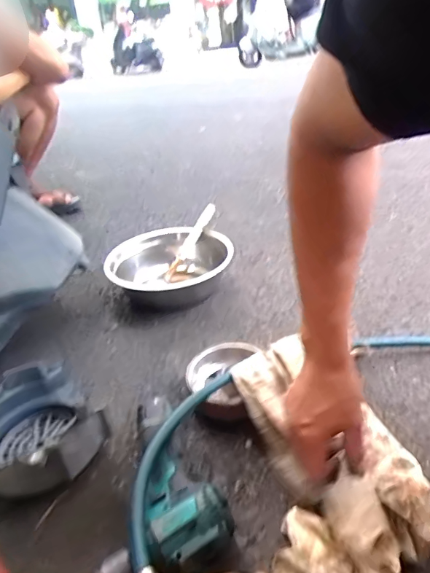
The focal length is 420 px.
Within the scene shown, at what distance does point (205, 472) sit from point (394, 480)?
215 mm

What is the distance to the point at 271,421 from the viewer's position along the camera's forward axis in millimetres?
514

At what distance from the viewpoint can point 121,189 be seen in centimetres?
156.8

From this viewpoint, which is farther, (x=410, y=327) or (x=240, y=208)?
(x=240, y=208)

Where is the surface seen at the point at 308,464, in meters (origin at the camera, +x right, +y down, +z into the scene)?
(0.106, 0.201, 0.479)

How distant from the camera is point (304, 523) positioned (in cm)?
43.7

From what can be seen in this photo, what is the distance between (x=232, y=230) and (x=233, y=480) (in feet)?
2.401

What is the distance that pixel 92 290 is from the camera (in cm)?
91.5

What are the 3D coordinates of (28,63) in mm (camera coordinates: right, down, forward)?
(-439, -524, 997)

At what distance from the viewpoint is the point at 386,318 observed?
0.744 meters

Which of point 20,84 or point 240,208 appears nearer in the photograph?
point 20,84

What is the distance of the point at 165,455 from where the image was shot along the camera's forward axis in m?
0.478

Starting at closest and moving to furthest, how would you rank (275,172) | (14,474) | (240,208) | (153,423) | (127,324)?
(14,474) < (153,423) < (127,324) < (240,208) < (275,172)

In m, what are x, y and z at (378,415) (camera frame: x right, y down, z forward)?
(0.217, 0.172, 0.564)

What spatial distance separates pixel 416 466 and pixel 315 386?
0.173 m

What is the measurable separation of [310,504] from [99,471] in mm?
256

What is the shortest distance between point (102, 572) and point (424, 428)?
1.341ft

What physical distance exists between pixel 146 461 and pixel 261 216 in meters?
0.853

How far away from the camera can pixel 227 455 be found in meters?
0.533

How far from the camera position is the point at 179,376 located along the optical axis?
26.15 inches

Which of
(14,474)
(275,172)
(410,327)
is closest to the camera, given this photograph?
(14,474)

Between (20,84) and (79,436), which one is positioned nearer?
(79,436)

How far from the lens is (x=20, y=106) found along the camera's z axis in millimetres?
1073
